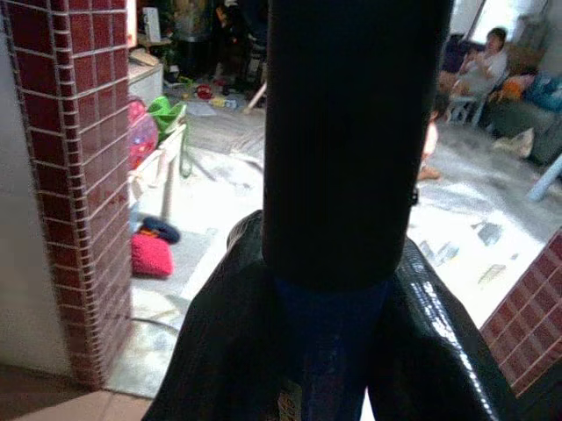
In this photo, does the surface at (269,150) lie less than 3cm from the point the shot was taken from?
no
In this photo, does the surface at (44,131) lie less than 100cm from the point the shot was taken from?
yes
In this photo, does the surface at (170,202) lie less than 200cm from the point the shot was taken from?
yes
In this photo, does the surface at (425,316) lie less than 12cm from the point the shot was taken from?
yes
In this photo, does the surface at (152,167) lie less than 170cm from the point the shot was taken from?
yes
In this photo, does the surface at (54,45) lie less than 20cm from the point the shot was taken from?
no
